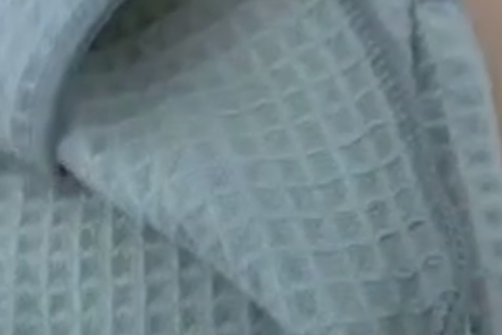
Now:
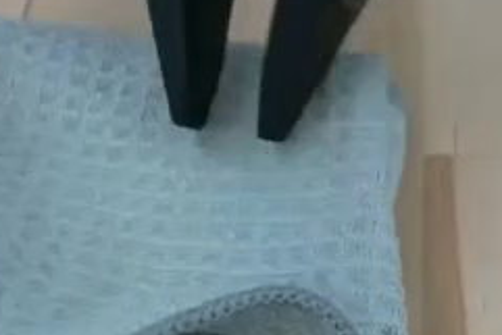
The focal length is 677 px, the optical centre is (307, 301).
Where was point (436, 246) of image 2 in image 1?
out of view
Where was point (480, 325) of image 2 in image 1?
out of view
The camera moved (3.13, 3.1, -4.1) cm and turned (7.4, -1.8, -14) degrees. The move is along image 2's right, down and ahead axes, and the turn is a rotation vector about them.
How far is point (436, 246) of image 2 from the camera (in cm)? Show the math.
Same point in image 1: out of view, so can't triangulate
Depth ≈ 18.3 cm
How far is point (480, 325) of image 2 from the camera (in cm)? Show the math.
Same point in image 1: out of view, so can't triangulate
Depth ≈ 17.3 cm
